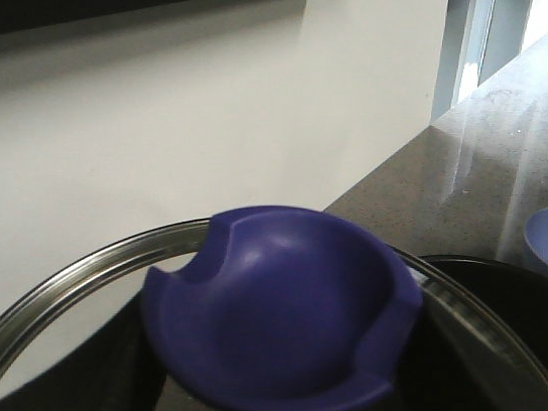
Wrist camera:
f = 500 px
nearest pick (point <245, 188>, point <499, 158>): point <245, 188>
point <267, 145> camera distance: 48.8 centimeters
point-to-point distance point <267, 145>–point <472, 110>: 59.0 centimeters
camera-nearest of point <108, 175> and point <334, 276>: point <334, 276>
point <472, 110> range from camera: 92.2 centimeters
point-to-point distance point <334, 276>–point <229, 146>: 33.3 centimeters
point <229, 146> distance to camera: 44.0 centimeters
